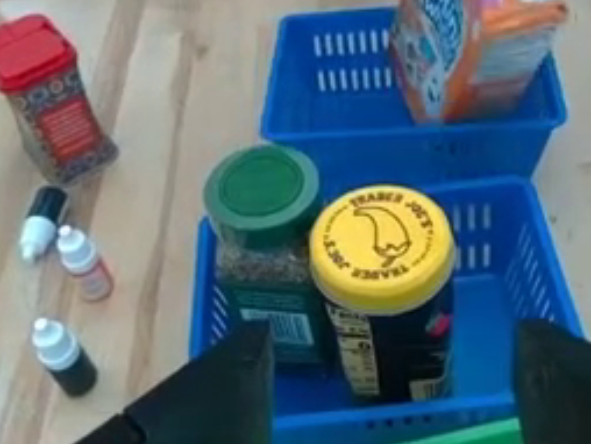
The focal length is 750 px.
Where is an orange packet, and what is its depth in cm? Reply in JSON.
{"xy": [482, 10], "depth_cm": 30.3}
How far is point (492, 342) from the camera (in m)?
0.347
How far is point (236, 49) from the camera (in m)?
0.540
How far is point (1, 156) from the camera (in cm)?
49.2
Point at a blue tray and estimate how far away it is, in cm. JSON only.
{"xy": [508, 277], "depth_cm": 35.9}
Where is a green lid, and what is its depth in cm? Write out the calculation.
Position in the image: (264, 177)
Opposite edges: (203, 196), (317, 196)
Apparent size = 317 - 203 = 114 px
Actual size: about 4.4 cm
Distance = focal length * actual size / apparent size = 750 * 4.4 / 114 = 28.9 cm
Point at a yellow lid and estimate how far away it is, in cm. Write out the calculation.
Position in the image: (378, 238)
Opposite edges: (310, 249), (452, 249)
Apparent size = 452 - 310 = 142 px
Actual size: about 4.8 cm
Distance = focal length * actual size / apparent size = 750 * 4.8 / 142 = 25.4 cm
